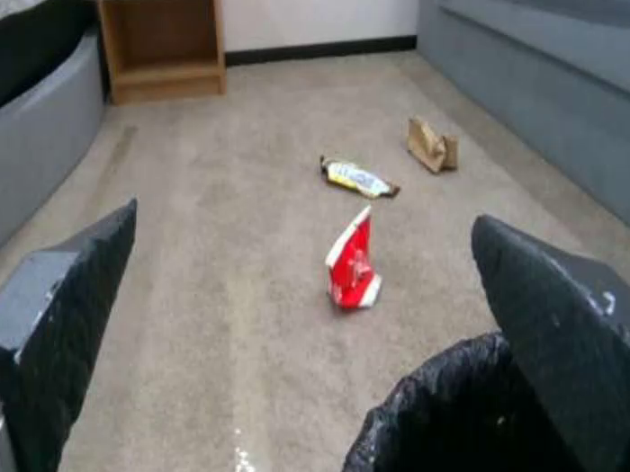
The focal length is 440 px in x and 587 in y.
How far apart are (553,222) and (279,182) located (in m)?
0.583

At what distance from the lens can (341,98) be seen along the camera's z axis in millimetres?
1507

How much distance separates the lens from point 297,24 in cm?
184.0

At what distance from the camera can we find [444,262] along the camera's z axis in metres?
0.826

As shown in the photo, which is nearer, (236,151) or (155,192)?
(155,192)

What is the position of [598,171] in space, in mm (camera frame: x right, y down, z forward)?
(575, -100, 954)

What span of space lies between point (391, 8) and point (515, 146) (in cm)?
90.3

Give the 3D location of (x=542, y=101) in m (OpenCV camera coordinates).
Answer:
(0.541, -0.243, 1.108)

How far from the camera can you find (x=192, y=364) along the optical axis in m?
0.638

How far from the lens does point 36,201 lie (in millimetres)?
961

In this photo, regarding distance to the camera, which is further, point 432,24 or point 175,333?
point 432,24

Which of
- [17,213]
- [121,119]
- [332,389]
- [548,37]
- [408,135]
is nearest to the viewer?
[332,389]

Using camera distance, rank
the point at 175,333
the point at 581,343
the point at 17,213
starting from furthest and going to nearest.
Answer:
1. the point at 17,213
2. the point at 175,333
3. the point at 581,343

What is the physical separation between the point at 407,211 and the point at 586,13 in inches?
18.38

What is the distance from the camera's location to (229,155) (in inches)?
46.28

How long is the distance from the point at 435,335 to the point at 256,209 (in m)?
0.443

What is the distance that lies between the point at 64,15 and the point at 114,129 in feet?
0.945

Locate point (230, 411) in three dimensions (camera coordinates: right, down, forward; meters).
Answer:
(-0.113, 0.176, 0.579)

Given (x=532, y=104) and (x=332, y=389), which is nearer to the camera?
(x=332, y=389)

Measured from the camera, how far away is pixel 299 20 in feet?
6.022

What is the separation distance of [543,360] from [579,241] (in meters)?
0.888

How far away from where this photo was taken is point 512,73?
122.2 centimetres

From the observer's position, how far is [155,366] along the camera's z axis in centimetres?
63.3
